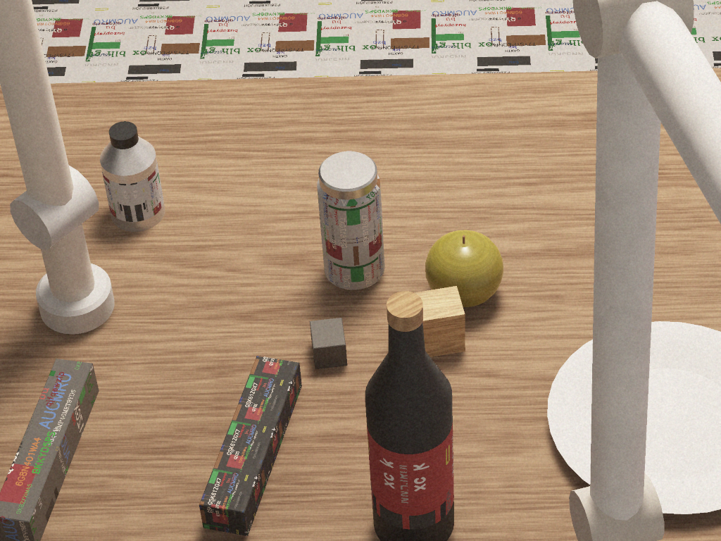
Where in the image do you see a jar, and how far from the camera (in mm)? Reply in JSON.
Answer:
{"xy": [350, 220], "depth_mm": 1882}

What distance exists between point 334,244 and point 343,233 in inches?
0.91

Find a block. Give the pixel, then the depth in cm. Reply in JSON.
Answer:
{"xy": [328, 343], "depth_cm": 187.0}

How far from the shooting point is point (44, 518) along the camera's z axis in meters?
1.760

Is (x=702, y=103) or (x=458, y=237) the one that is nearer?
(x=702, y=103)

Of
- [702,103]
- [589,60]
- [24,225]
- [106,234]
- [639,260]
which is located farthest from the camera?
[589,60]

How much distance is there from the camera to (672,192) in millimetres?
2043

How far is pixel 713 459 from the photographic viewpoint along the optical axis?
70.21 inches

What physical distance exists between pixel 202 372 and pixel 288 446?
134 millimetres

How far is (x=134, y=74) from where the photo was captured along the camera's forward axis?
343.0cm

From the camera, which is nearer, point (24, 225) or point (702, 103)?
point (702, 103)

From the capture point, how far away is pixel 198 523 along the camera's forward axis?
1.764 m

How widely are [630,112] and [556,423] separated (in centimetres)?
60.9

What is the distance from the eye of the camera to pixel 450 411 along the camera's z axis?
161.8 centimetres

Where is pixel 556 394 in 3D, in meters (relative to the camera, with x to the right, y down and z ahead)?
(0.193, 0.122, 1.831)

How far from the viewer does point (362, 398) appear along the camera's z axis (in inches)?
73.28

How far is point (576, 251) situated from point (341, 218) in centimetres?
27.3

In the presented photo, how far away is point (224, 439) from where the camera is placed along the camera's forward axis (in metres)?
1.785

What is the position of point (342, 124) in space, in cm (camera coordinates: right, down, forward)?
(-2.1, -16.8, 214.6)
